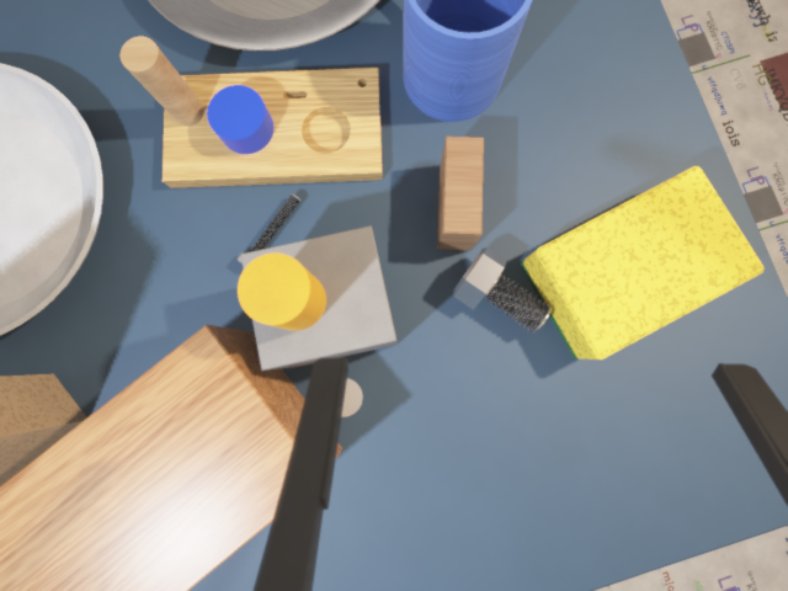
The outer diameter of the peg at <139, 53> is 2.0 centimetres.
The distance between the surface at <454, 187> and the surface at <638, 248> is 10.5 centimetres.
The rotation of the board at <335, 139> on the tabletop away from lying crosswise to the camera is 2°.
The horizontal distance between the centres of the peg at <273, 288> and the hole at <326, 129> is 11.4 centimetres.
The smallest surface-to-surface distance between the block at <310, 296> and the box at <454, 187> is 3.7 centimetres.
